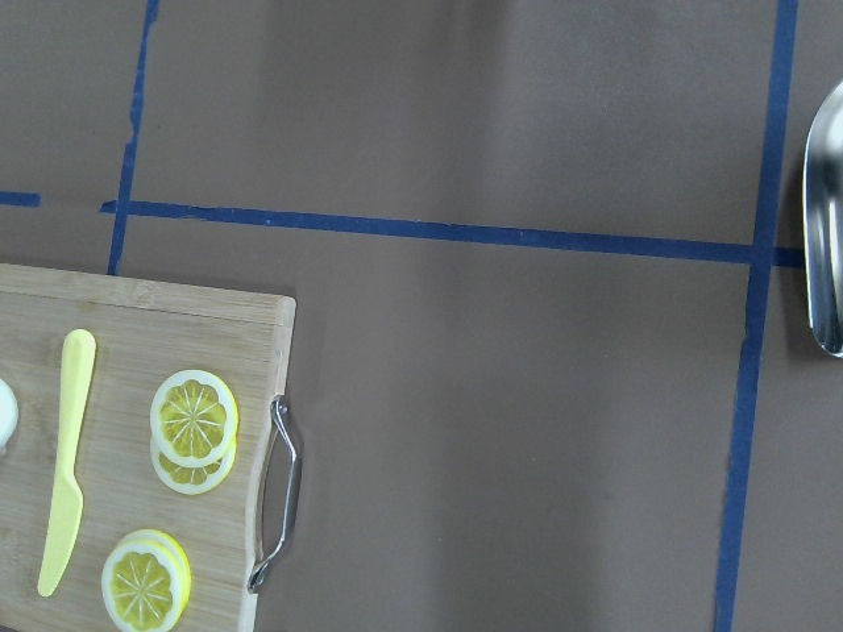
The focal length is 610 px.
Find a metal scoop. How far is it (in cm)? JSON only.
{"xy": [823, 150], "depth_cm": 28.6}
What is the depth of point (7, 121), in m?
0.451
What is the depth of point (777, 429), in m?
0.313
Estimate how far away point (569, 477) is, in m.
0.337
